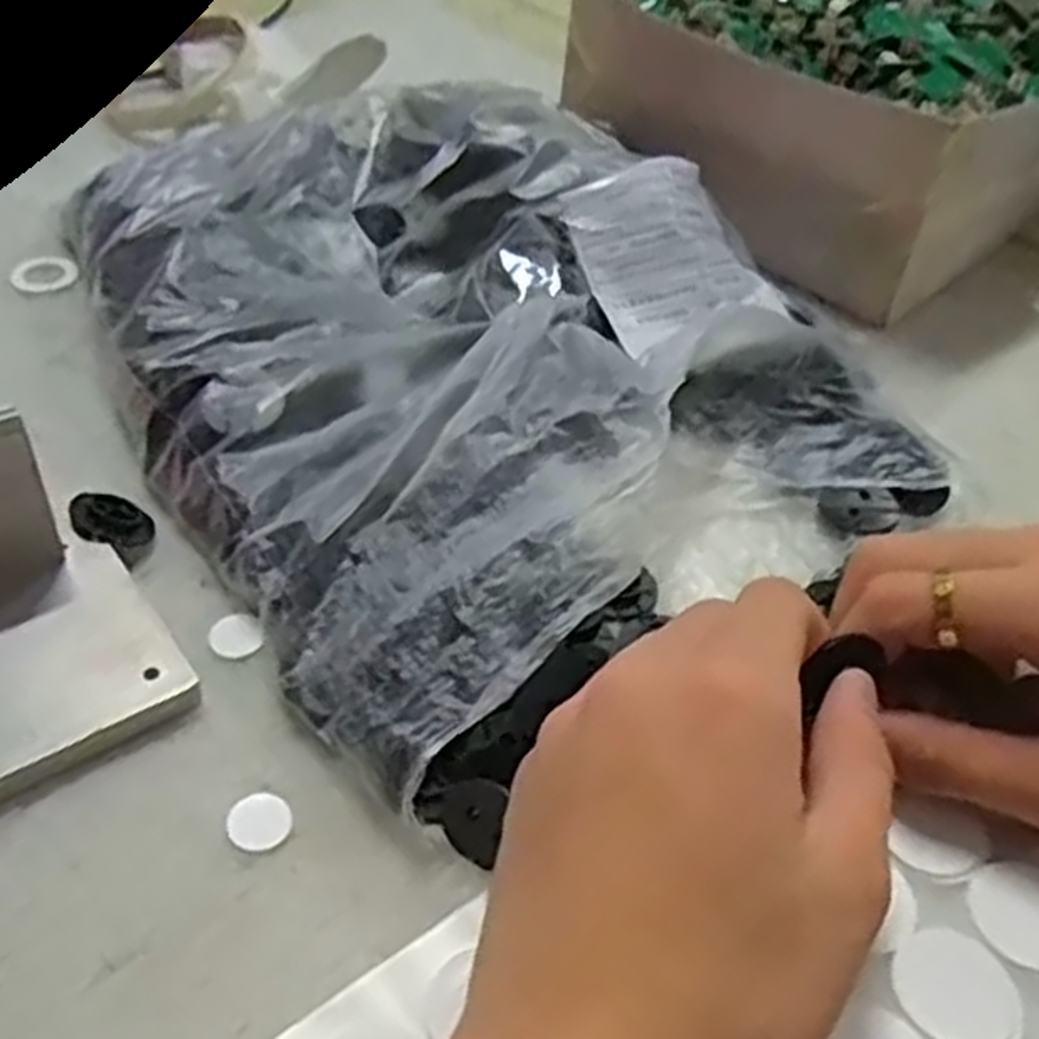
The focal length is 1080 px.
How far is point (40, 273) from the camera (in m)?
0.447
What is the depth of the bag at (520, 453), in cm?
39.6
